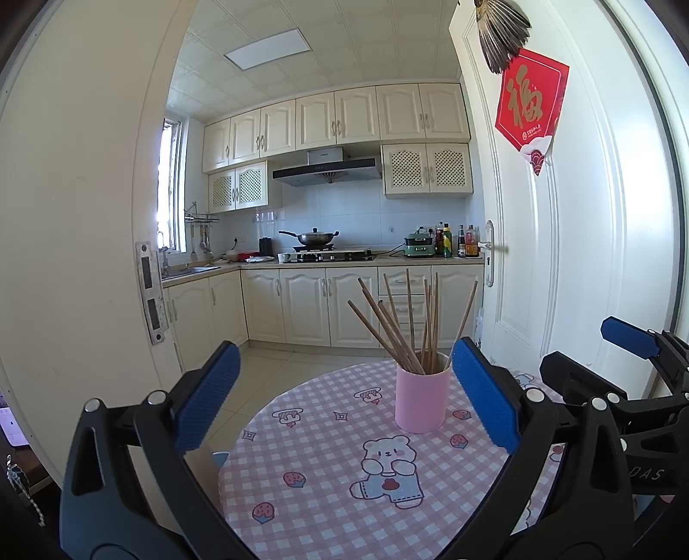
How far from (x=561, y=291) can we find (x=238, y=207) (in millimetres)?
2636

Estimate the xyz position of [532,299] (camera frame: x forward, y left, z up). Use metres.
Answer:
(0.632, -0.539, -0.099)

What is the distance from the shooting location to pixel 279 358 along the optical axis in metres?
2.09

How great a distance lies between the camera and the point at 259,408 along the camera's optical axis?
137.6 cm

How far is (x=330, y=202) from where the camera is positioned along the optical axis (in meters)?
2.54

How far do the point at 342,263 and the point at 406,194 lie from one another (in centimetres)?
80.2

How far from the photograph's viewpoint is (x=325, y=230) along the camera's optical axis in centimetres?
257.5

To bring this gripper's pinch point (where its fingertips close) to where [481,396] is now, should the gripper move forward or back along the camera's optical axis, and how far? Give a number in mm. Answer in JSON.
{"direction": "back", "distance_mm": 50}

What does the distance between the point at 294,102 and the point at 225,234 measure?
1622mm

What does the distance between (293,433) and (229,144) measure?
105.52 inches

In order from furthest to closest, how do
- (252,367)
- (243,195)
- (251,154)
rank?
(243,195)
(251,154)
(252,367)

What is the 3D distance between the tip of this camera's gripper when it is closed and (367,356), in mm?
2066

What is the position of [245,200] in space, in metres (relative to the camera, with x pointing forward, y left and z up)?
(2.441, 0.995, 0.645)

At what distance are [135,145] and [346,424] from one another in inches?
20.12

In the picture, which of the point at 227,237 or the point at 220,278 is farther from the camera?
the point at 227,237

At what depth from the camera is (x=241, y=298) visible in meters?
2.23

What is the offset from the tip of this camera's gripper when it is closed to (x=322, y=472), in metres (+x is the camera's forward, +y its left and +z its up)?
(0.134, 0.030, -0.230)

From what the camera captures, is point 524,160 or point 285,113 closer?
point 524,160

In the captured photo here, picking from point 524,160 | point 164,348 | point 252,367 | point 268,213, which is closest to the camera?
point 164,348

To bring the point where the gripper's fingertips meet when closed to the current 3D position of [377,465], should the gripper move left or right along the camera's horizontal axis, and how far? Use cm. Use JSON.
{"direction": "right", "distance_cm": 4.1}

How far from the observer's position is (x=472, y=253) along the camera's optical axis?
1.92 metres

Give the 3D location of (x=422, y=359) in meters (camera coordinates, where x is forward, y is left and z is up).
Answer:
(0.381, -0.116, -0.144)

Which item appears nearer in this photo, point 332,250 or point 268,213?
point 332,250

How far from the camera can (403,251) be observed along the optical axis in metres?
2.34

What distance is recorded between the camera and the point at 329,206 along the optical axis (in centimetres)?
254.9

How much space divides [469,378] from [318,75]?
236.9 cm

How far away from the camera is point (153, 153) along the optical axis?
281 mm
